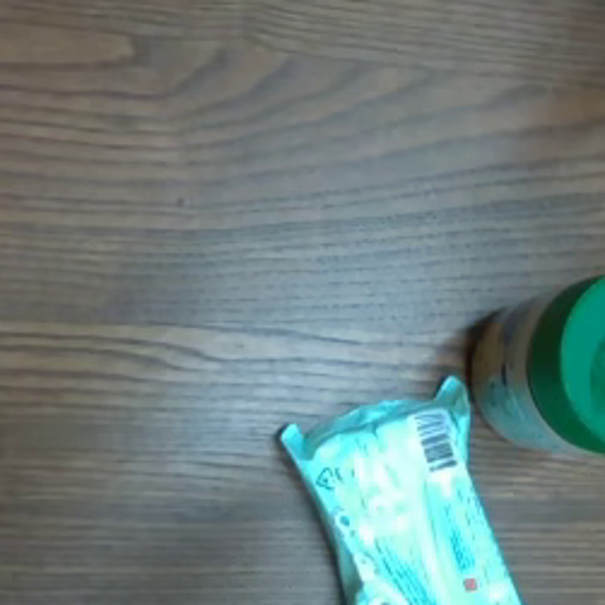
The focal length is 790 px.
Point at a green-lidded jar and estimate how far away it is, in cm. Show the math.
Position in the image: (601, 357)
Edges: (598, 278), (598, 451)
Span in the image = 451 − 278 = 173 px
Physical span ≈ 5.9 cm
Distance = focal length × physical span ÷ span in the image = 790 × 5.9 ÷ 173 = 26.9 cm
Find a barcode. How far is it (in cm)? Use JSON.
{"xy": [430, 420], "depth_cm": 32.0}
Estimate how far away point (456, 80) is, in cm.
35.5
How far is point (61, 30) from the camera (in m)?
0.324
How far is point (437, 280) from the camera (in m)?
0.347
